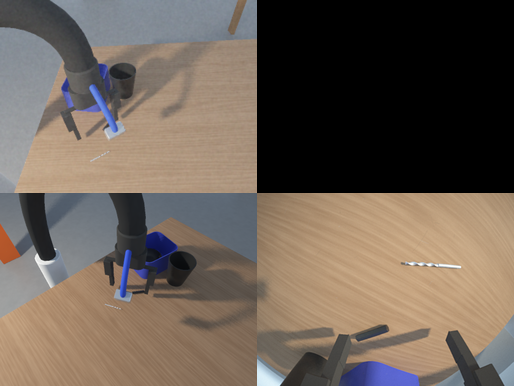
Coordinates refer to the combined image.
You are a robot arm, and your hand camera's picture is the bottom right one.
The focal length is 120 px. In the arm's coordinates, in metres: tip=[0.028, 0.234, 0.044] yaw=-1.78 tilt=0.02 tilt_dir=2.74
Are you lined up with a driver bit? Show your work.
Driver bit: pixel (372, 333)
Where the gripper would land: (399, 329)
Gap right in the picture ≈ -0.029 m
Gap up in the picture ≈ 0.001 m
Picture right, in the arm's axes = (cos(yaw), sin(yaw)) = (cos(-1.78), sin(-1.78)) = (-0.208, -0.978)
Picture up, in the arm's axes = (-sin(yaw), cos(yaw)) = (0.978, -0.208)
Move = gap right × picture right + gap up × picture up = -0.029 × (-0.208, -0.978) + 0.001 × (0.978, -0.208) = (0.007, 0.028) m
Goal = tip + move = (0.028, 0.234) + (0.007, 0.028) = (0.035, 0.262) m
Distance to move = √(0.007² + 0.028²) = 0.029 m
Lined up (within 0.02 m)? 0.029 ≥ 0.02, so no
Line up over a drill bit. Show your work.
Drill bit: pixel (436, 264)
Where the gripper would land: (399, 329)
Gap right in the picture ≈ 0.031 m
Gap up in the picture ≈ 0.073 m
Picture right, in the arm's axes = (cos(yaw), sin(yaw)) = (cos(-1.78), sin(-1.78)) = (-0.208, -0.978)
Picture up, in the arm's axes = (-sin(yaw), cos(yaw)) = (0.978, -0.208)
Move = gap right × picture right + gap up × picture up = 0.031 × (-0.208, -0.978) + 0.073 × (0.978, -0.208) = (0.065, -0.046) m
Goal = tip + move = (0.028, 0.234) + (0.065, -0.046) = (0.093, 0.188) m
Distance to move = √(0.065² + (-0.046)²) = 0.080 m
Lined up before moving (within 0.02 m)? 0.080 ≥ 0.02, so no
